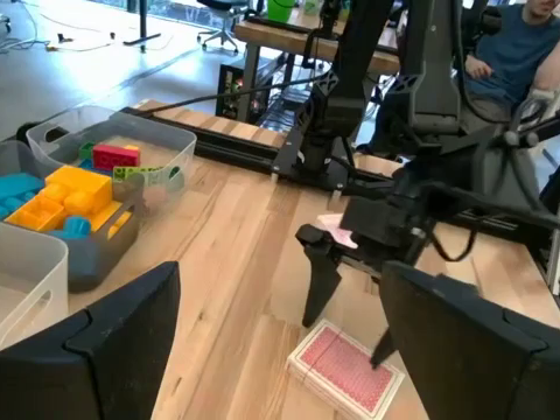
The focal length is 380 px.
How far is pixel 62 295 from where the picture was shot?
0.32 m

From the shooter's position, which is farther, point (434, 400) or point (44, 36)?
point (44, 36)

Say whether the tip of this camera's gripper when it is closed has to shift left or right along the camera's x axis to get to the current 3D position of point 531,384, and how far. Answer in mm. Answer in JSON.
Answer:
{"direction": "right", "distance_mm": 37}

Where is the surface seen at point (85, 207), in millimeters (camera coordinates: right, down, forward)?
(-215, -3, 402)

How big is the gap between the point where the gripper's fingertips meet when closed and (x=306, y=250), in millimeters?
295

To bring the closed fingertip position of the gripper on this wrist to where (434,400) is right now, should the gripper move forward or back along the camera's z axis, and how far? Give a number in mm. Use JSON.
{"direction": "back", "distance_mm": 25}

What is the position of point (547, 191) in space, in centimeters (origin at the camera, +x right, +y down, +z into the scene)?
(38.9, -2.6, 57.6)

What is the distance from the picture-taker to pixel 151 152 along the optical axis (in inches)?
23.91

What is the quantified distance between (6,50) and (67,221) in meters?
4.09

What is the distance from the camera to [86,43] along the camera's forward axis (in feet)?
12.48

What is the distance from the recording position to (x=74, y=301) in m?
0.37

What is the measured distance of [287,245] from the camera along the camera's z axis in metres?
0.51

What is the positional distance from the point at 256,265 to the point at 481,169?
0.26m

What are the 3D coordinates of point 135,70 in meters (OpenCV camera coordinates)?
(-1.356, -1.313, 3.463)

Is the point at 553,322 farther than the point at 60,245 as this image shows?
Yes

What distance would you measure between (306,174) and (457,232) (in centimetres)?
25.4

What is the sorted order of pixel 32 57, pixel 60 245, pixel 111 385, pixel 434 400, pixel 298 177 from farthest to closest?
pixel 32 57
pixel 298 177
pixel 60 245
pixel 434 400
pixel 111 385

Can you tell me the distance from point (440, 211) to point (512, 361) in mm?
322

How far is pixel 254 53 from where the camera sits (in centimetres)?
179.8

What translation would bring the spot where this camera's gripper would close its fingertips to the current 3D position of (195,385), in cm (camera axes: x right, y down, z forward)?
(-7.6, 13.4, 21.5)

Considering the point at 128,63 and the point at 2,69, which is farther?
the point at 128,63

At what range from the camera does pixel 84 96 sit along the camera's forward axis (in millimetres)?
2827

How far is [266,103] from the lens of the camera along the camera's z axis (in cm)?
257.1

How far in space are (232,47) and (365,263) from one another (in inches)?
187.86

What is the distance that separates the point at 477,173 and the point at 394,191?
0.08 metres

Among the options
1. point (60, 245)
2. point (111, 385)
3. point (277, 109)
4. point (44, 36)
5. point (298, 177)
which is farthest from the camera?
point (44, 36)

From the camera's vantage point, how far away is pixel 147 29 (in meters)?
4.62
